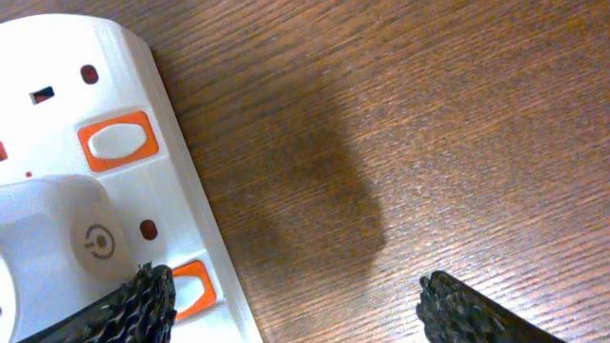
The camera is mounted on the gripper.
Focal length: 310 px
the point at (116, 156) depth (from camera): 0.102 m
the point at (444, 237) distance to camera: 0.119 m
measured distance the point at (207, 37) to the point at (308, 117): 0.053 m
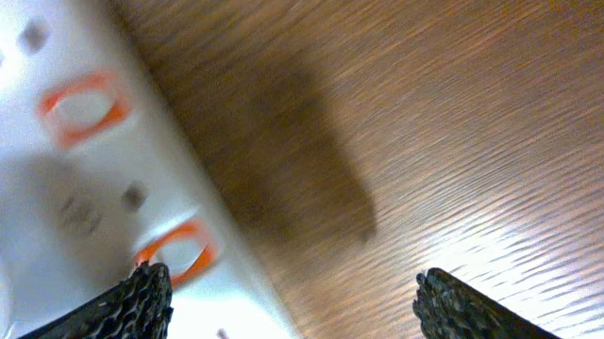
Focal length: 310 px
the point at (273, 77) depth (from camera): 0.113 m
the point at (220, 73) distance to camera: 0.114 m
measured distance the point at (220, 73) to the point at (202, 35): 0.015 m
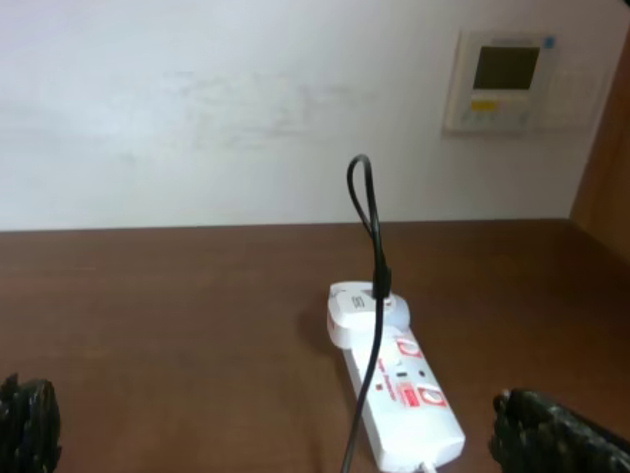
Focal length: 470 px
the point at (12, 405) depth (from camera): 0.076 m
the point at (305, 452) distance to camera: 0.341 m
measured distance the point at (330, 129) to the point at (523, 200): 0.329 m
